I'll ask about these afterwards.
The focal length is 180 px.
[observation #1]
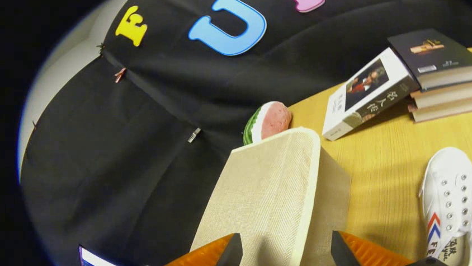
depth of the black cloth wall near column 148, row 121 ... 1139mm.
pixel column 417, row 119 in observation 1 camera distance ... 231mm.
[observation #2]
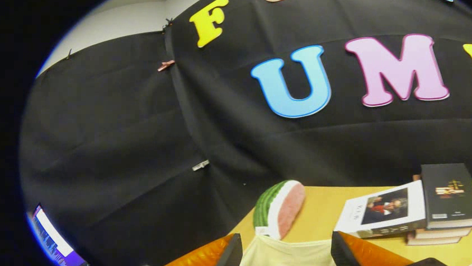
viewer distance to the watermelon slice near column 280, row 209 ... 532mm.
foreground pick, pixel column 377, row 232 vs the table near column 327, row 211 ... Pixel column 377, row 232.
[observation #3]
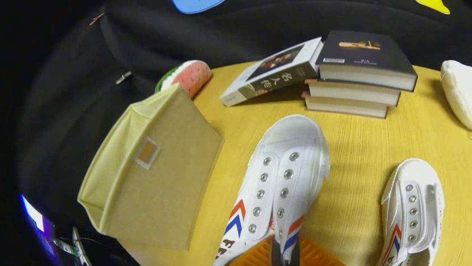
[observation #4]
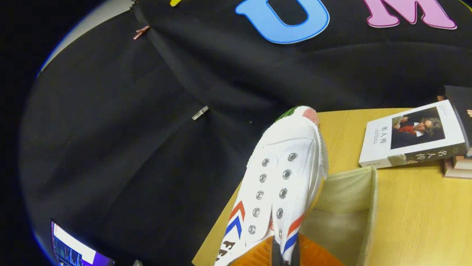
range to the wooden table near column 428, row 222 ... 164mm.
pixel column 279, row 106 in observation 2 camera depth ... 833mm.
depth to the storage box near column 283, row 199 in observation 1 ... 193mm.
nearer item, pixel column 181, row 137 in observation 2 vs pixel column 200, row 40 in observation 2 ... Pixel column 200, row 40 in observation 2.
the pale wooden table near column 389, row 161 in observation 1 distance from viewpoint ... 252mm.
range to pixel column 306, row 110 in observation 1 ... 665mm.
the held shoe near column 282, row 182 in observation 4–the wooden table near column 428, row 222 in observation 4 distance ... 361mm.
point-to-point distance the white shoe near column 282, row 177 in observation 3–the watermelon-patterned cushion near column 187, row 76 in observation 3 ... 574mm.
